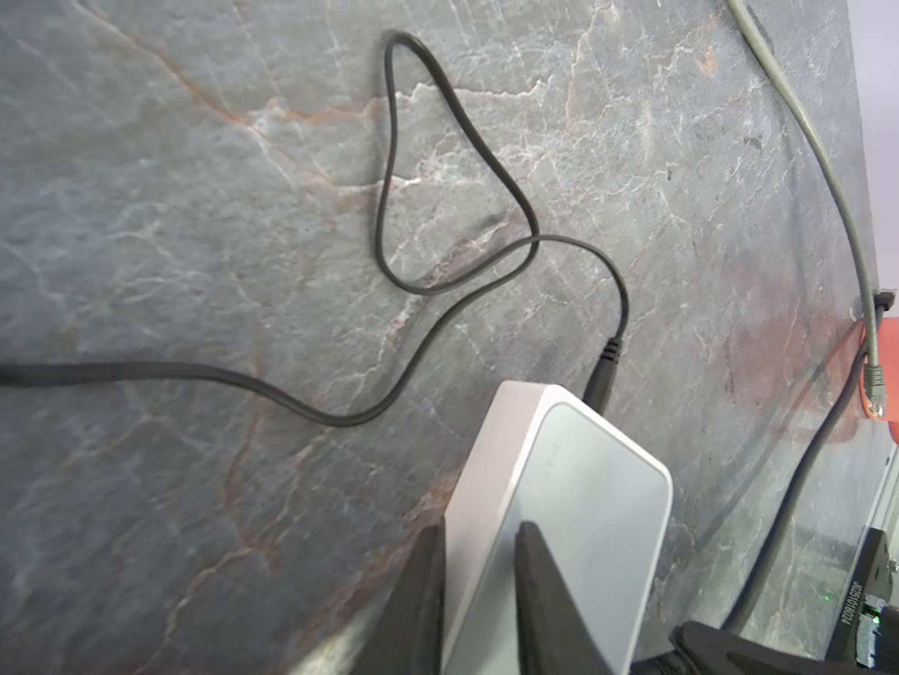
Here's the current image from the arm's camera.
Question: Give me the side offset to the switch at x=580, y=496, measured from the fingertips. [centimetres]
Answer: Right: 3.1 cm

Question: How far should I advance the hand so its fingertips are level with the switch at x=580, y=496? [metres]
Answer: Approx. 0.014 m

